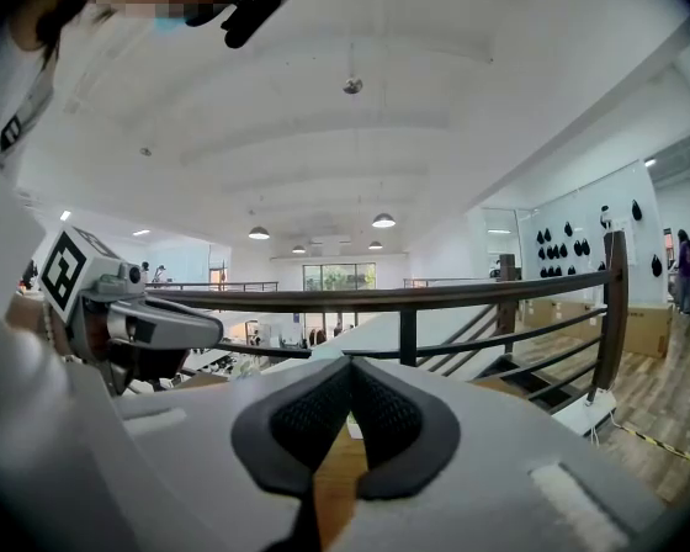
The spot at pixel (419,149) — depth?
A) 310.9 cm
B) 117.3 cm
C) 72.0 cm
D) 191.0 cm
A)
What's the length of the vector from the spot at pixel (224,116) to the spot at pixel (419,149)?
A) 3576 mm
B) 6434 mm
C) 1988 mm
A)
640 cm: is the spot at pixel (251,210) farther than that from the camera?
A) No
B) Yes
A)
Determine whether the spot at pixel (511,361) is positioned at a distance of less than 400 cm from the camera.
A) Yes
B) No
A)
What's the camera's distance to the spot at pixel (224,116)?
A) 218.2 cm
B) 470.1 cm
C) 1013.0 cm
A)
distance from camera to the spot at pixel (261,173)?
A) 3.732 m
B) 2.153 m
A)
